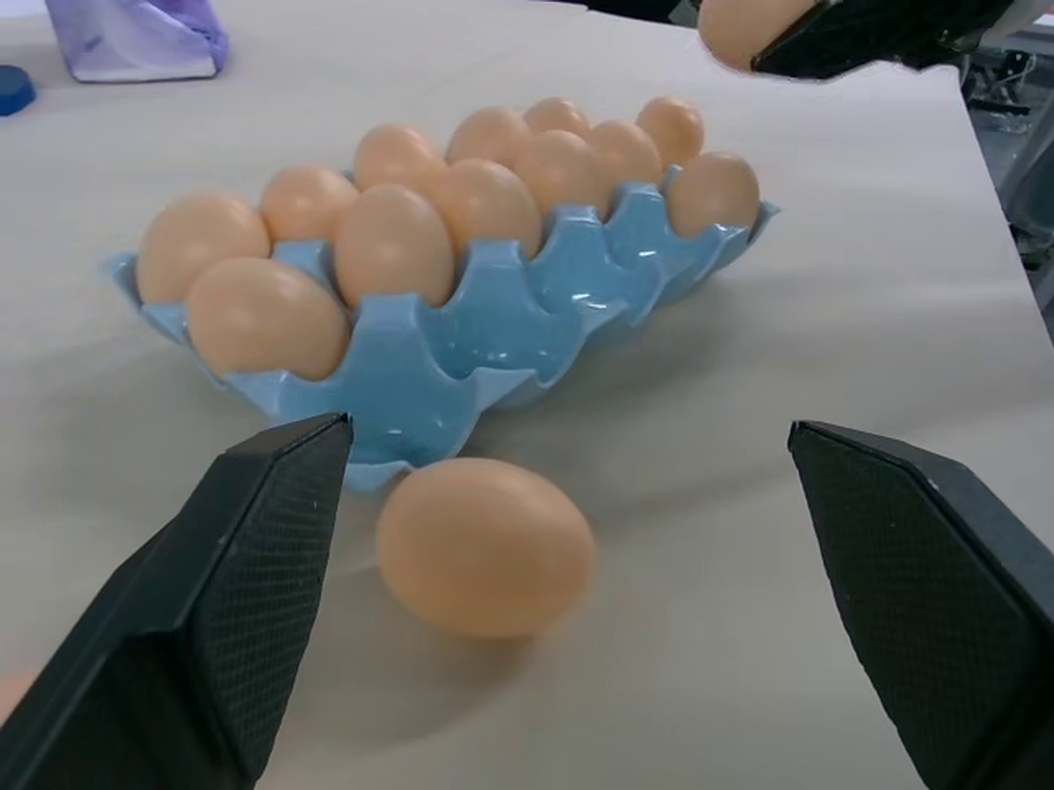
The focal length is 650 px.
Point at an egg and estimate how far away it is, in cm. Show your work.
Position in the image: (485, 547)
Edges: (380, 523), (592, 576)
Size in pixels = √((592 - 380)² + (576 - 523)²) = 219 px
Real size ≈ 4.6 cm
Distance from the camera = focal length · real size / size in pixels = 650 · 4.6 / 219 = 13.7 cm
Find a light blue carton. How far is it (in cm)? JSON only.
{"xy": [422, 369], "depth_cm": 18.0}
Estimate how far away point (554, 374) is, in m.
0.184
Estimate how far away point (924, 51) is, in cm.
20.8
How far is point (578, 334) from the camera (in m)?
0.191
